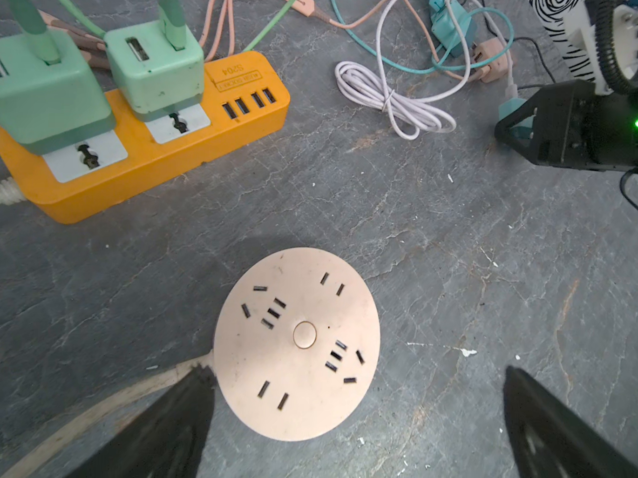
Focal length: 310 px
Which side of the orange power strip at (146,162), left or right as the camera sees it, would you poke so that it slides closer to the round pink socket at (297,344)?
Left
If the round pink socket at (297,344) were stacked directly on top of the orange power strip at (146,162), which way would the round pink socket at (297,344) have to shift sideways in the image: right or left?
Left
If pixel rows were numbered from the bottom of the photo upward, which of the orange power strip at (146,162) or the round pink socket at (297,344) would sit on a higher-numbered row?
The orange power strip
